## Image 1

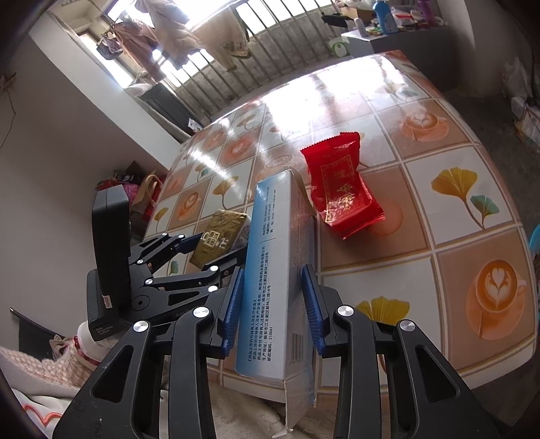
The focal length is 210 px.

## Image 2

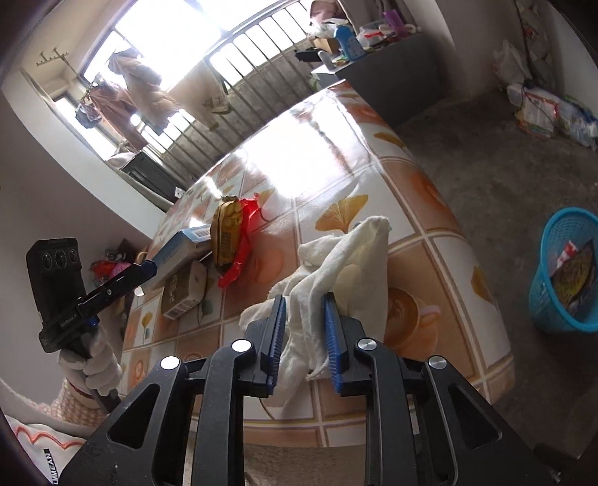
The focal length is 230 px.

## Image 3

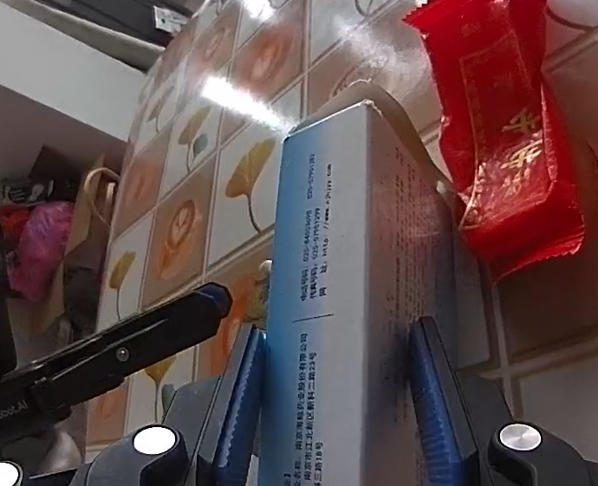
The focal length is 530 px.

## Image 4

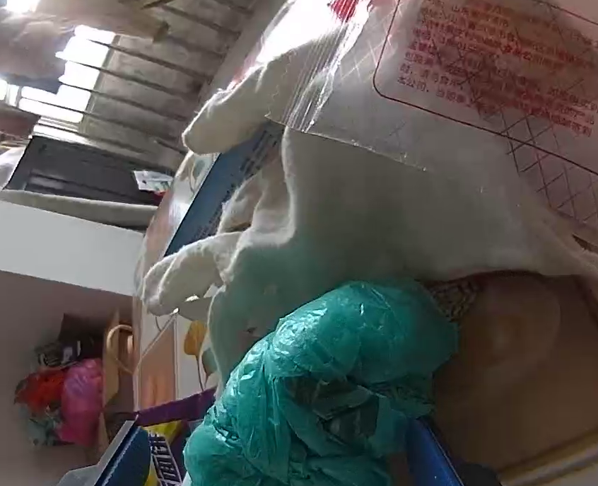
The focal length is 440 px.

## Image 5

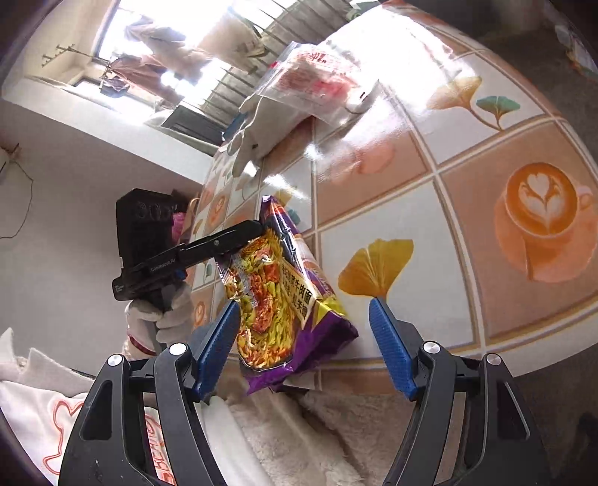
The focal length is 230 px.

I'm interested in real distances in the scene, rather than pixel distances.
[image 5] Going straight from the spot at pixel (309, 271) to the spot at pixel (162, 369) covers 3.8 in.
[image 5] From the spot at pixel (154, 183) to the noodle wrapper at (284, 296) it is 59.4 in.
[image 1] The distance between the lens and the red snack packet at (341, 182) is 7.6 in.
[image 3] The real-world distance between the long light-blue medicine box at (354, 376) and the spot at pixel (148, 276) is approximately 13.9 in.
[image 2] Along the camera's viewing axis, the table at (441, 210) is 5.7 in out.
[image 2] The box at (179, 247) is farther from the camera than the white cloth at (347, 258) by 4.5 in.
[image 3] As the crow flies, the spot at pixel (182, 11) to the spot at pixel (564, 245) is 78.7 in.
